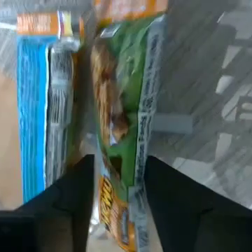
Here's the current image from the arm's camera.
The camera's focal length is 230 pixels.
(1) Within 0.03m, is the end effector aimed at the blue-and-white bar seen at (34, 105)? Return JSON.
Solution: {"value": false}
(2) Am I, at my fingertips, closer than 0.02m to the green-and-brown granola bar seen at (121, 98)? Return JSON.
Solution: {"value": false}
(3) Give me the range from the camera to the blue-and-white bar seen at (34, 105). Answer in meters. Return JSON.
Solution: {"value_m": 0.118}
